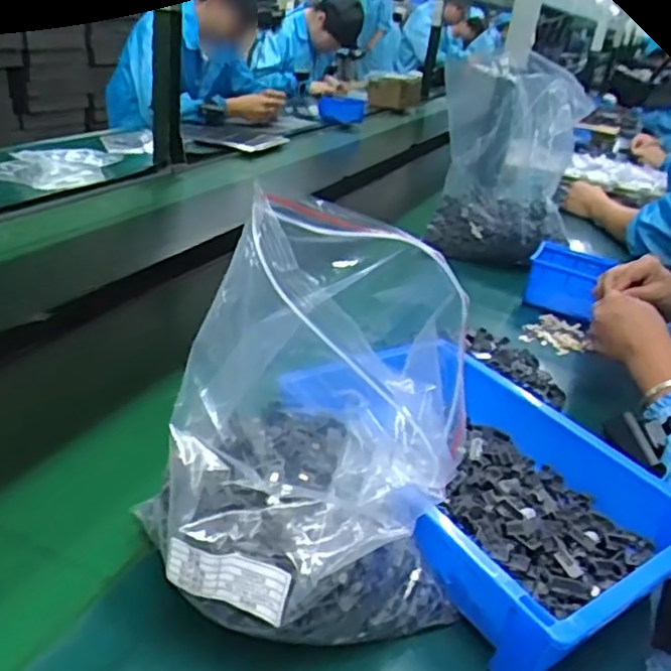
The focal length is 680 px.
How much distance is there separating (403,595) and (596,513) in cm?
22.3

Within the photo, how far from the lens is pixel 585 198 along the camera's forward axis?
60.33 inches

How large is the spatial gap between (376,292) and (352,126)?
201.7 cm

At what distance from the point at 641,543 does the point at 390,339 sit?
0.288 metres

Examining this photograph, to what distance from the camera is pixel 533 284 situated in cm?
102.0

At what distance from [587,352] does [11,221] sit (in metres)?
0.903

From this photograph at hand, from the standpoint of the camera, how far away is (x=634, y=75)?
2.308ft

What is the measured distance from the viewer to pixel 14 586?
450 mm

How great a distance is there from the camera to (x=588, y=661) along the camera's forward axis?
458mm

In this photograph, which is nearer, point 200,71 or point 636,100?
point 636,100

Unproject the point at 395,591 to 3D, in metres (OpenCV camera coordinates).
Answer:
(0.039, 0.166, 0.439)

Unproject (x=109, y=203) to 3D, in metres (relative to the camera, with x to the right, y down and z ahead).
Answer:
(-0.418, -0.245, 1.253)

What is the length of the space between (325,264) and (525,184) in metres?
0.840

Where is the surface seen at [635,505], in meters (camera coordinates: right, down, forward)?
(0.246, 0.140, 0.557)

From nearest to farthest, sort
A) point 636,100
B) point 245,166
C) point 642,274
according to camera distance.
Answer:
point 636,100 → point 642,274 → point 245,166

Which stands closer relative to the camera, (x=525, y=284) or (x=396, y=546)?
(x=396, y=546)

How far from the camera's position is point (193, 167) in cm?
164.7

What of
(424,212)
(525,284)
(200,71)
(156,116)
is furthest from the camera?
(200,71)

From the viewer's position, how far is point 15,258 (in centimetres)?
99.4

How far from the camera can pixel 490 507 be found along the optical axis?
1.737 ft

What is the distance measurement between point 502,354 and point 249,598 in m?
0.534

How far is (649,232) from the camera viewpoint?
4.346 feet

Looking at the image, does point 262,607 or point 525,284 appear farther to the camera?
point 525,284
